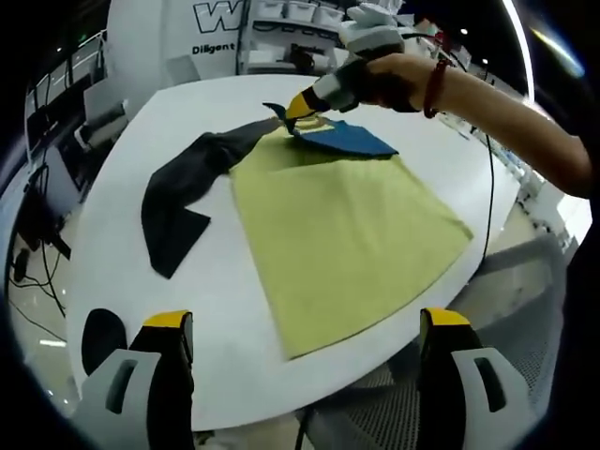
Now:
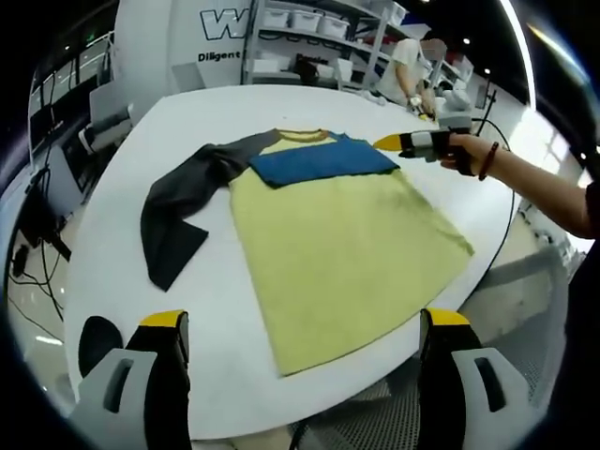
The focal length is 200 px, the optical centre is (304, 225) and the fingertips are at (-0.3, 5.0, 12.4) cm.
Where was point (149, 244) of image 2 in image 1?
[150, 233]
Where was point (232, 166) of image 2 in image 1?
[231, 153]
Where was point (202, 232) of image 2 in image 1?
[204, 218]
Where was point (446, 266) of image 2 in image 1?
[446, 250]
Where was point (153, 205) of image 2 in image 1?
[153, 195]
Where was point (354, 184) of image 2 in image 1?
[354, 169]
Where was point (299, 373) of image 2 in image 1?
[305, 356]
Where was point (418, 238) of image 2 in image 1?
[418, 222]
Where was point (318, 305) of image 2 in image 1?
[321, 287]
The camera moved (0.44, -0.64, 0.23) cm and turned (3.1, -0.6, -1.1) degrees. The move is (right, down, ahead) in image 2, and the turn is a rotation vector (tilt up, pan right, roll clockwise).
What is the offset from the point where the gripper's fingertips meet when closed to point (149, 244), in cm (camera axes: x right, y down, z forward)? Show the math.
Same point in image 1: (150, 233)
Lens distortion: too large to triangulate
Depth by eye ≈ 18.9 cm
Right of the camera ≈ -19.0 cm
Down from the camera ≈ 2.3 cm
From the fingertips = (right, down, depth) − fingertips = (-19.0, 2.3, 18.9) − (-0.3, 5.0, 12.4) = (-18.7, -2.7, 6.5) cm
Between the fingers? no
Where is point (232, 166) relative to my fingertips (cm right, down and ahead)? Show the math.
Same point in image 1: (231, 153)
Lens distortion: small
Without the rotation = (231, 153) rotated by (-3.1, 0.6, 1.1) degrees = (236, 164)
Shift in x = 236 − 232 = 4 px, too small to triangulate
Depth by eye ≈ 29.2 cm
Right of the camera ≈ -11.5 cm
Down from the camera ≈ -9.3 cm
From the fingertips = (right, down, depth) − fingertips = (-11.5, -9.3, 29.2) − (-0.3, 5.0, 12.4) = (-11.2, -14.3, 16.8) cm
Between the fingers? no
